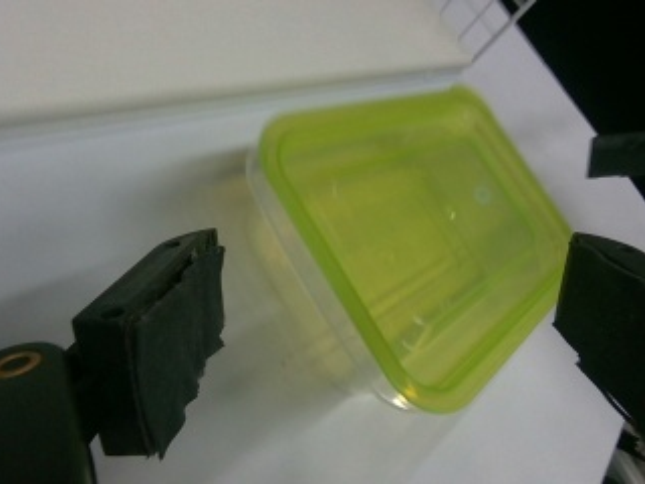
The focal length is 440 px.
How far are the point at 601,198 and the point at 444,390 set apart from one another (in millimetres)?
333

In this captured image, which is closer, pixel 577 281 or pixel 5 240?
pixel 577 281

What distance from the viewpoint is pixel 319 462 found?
0.151 metres

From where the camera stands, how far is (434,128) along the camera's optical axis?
220 mm

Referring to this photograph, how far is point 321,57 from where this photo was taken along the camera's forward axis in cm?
23.2

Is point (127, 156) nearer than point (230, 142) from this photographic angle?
Yes

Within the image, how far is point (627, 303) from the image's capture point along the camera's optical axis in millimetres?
74

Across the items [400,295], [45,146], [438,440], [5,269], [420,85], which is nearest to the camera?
[5,269]

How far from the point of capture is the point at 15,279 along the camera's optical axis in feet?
0.433

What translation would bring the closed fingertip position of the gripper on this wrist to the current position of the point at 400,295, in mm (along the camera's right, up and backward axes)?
(19, -17, -88)

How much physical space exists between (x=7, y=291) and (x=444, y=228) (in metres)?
0.191

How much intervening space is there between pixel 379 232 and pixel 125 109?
0.391 feet

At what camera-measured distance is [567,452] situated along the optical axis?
0.696 feet

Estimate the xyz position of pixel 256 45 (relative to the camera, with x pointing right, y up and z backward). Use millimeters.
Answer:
(-31, 94, -210)

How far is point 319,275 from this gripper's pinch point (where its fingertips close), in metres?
0.027

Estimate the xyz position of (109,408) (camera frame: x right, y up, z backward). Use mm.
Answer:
(-33, -26, -70)

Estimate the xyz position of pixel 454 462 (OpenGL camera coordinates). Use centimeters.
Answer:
(5.5, -9.1, -17.7)

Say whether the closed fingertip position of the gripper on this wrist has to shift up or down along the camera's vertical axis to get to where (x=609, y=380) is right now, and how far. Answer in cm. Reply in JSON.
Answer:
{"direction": "down", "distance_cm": 1.9}

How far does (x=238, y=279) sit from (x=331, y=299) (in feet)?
0.161

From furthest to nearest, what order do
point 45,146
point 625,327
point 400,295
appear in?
point 400,295 → point 45,146 → point 625,327

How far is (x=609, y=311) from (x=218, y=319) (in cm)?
8.4

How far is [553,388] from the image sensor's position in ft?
0.750

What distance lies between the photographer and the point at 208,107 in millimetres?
194

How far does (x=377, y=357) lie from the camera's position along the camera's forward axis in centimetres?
12.6

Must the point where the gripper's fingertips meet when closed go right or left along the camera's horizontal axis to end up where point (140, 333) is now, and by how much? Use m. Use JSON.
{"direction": "left", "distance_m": 0.044}
